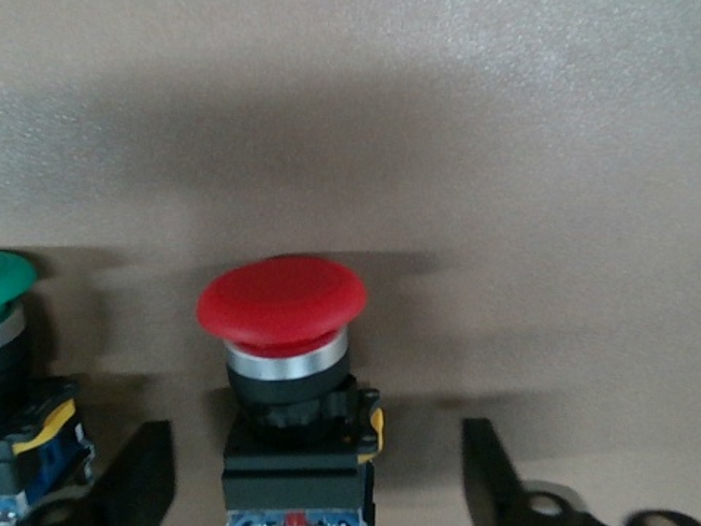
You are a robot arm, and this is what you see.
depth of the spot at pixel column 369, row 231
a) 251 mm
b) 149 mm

b)

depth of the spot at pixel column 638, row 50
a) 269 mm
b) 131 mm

b)

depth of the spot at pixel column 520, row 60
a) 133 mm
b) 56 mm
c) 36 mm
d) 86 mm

a)

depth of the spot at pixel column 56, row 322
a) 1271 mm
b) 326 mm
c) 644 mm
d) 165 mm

d)

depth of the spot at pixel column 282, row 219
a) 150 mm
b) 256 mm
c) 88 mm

a)

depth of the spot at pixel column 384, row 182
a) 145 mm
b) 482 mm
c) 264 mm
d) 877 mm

a)

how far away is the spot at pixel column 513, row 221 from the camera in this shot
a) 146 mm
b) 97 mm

a)

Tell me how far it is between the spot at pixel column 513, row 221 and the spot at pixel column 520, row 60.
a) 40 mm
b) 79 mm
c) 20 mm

a)

